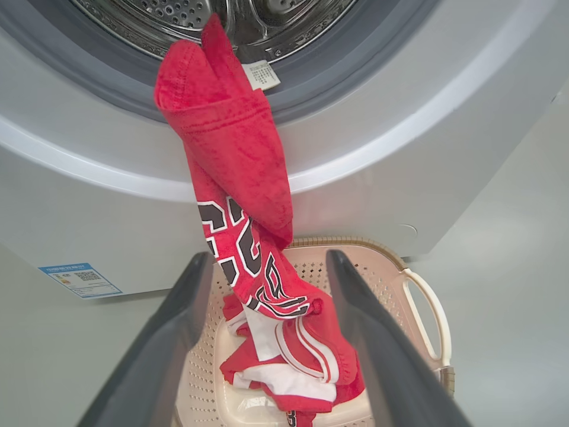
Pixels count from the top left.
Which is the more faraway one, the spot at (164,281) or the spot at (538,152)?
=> the spot at (538,152)
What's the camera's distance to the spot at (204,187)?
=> approx. 22.9 centimeters
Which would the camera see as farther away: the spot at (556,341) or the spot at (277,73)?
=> the spot at (556,341)
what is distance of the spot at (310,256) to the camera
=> approx. 39.2 centimeters
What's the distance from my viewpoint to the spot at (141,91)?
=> approx. 21.4 centimeters
